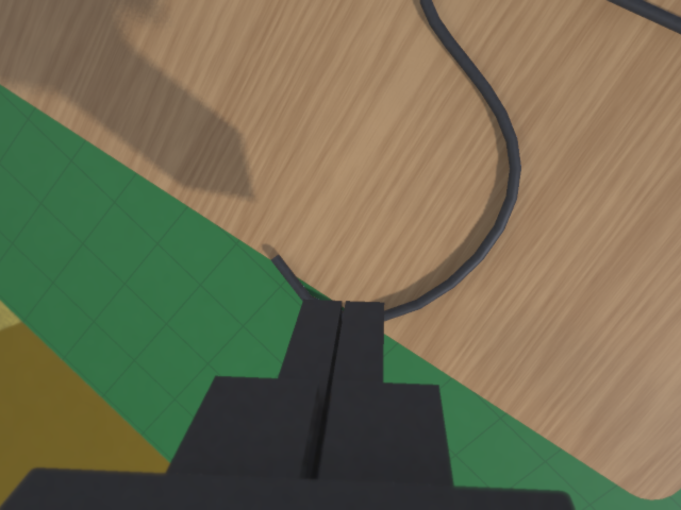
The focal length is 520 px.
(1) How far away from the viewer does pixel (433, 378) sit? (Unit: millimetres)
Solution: roughly 193mm
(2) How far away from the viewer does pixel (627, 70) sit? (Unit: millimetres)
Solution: roughly 158mm
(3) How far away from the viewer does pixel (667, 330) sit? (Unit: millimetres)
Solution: roughly 170mm
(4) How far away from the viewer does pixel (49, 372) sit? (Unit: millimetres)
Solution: roughly 628mm
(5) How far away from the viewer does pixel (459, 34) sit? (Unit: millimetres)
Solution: roughly 167mm
